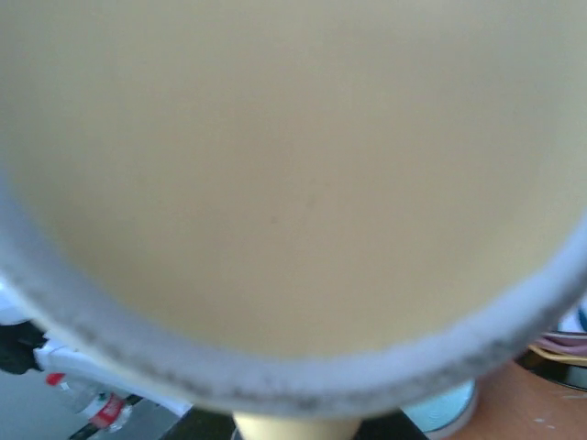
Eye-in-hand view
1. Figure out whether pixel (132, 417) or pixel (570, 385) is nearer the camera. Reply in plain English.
It's pixel (570, 385).
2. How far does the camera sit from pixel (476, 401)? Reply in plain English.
37.2 cm.
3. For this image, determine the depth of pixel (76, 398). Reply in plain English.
It's 70.8 cm away.
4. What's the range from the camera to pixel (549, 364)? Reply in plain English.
Roughly 34.2 cm from the viewpoint.
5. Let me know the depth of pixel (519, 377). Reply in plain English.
37.2 cm, roughly.
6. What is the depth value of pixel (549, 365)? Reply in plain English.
About 34.1 cm from the camera.
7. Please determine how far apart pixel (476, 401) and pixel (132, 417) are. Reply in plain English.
Looks like 68.7 cm.
